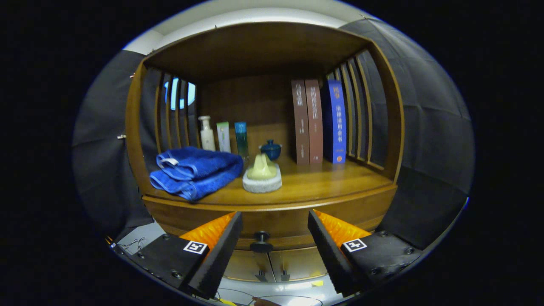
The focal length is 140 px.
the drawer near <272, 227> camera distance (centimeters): 19
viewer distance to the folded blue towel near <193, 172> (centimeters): 22
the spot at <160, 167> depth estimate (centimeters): 23
